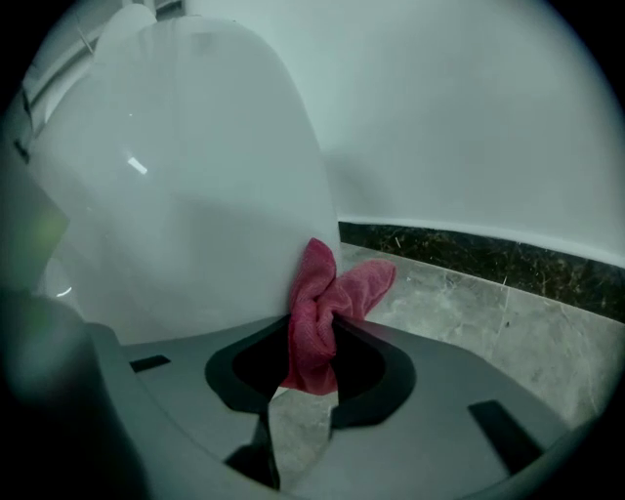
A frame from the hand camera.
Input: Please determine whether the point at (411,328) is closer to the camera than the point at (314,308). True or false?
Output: false
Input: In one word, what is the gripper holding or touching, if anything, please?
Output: Cloth
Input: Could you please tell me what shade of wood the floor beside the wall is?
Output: It isn't wood; it's grey tile.
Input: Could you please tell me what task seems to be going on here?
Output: Cleaning a bathroom fixture
